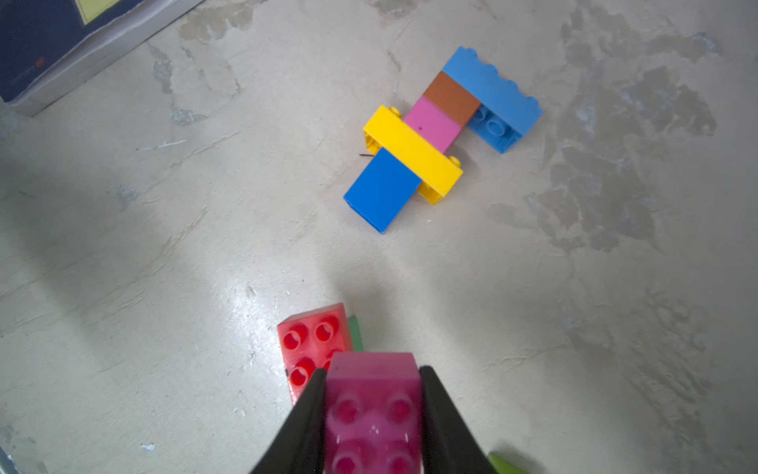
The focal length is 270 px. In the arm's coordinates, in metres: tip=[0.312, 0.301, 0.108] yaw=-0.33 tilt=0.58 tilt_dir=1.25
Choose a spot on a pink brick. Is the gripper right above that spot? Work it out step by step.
Pink brick: at (372, 380)
Going straight down, the gripper lands at: (376, 386)
Offset right in the image ≈ -0.001 m
Offset up in the image ≈ 0.009 m
Image right, in the arm's axes = (cos(yaw), sin(yaw)) = (cos(-0.33), sin(-0.33)) = (0.946, -0.324)
Image up, in the arm's axes = (-sin(yaw), cos(yaw)) = (0.324, 0.946)
Move = offset right · image right + offset up · image up = -0.001 · (0.946, -0.324) + 0.009 · (0.324, 0.946) = (0.002, 0.009) m
New position = tip + move = (0.312, 0.301) + (0.002, 0.009) = (0.314, 0.310) m
Distance to move = √(0.002² + 0.009²) = 0.009 m
Lined up (within 0.02 m)? 0.009 < 0.02, so yes
